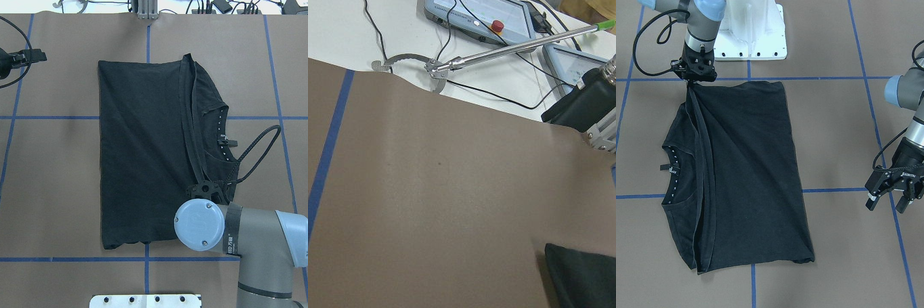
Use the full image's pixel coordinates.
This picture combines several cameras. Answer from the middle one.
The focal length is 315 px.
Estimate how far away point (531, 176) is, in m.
0.408
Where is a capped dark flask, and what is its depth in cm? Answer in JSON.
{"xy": [591, 98], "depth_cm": 47.7}
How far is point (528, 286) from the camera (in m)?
0.318
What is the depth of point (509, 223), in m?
0.353
